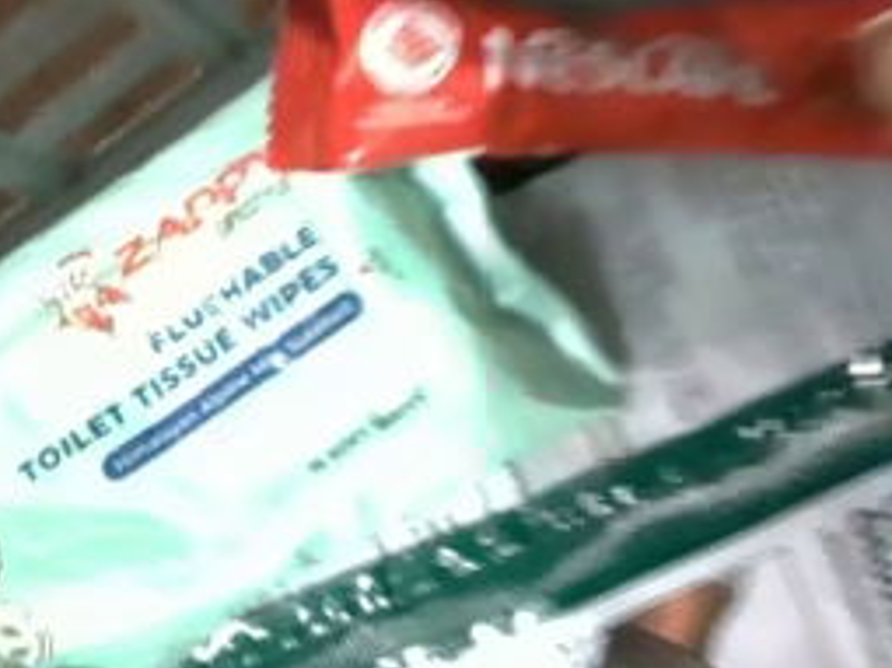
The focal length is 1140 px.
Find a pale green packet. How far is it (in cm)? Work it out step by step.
Location: (257, 361)
Edge pixels: (52, 233), (291, 582)
Apparent size = sqrt((291 - 52)**2 + (582 - 233)**2) = 423 px
Real size ~ 6.9 cm
Distance = focal length * real size / apparent size = 1140 * 6.9 / 423 = 18.6 cm
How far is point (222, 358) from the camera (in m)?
0.179
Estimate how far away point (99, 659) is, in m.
0.184
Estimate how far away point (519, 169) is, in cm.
19.4
